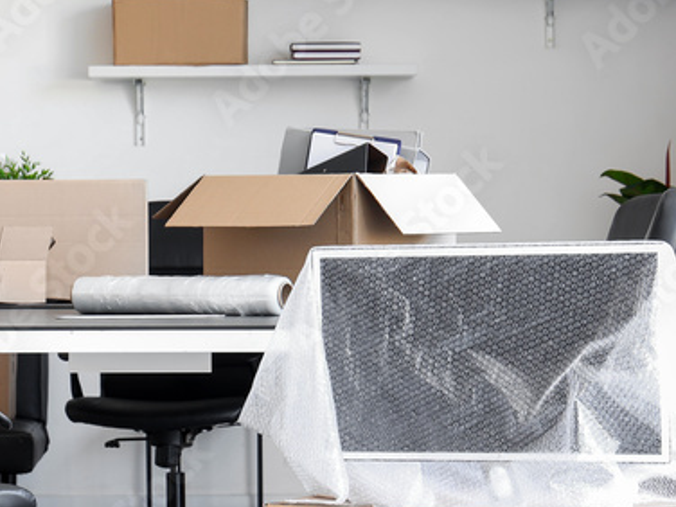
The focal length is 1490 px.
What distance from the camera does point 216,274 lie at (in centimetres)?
318

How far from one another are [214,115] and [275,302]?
2.36m

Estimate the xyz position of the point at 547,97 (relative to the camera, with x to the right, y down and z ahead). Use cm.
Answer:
(70, -52, 515)

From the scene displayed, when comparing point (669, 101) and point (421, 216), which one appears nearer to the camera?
point (421, 216)

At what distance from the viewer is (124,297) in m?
2.84

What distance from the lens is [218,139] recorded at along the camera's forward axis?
5.04m

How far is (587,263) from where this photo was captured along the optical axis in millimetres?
2270

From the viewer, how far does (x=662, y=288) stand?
2.26m

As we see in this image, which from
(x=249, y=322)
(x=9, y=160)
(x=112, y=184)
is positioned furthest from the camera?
(x=9, y=160)

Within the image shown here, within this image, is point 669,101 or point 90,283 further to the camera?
point 669,101

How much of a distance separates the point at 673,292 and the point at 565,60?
2995 mm

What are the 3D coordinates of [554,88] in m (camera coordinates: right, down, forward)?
(0.73, -0.55, 5.16)

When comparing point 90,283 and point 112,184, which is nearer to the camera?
point 90,283

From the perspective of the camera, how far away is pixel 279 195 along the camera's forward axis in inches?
117

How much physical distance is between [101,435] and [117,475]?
152mm

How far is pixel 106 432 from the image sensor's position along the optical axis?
197 inches

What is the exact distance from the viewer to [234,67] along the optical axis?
15.9 feet

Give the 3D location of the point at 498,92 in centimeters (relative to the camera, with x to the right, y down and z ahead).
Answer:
(54, -54, 514)

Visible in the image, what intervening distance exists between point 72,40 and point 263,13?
65cm

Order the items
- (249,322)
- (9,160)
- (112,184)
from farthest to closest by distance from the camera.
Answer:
(9,160)
(112,184)
(249,322)

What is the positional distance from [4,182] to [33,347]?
39.6 inches

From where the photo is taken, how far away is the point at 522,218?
5.13m

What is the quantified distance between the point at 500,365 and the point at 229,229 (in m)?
1.03
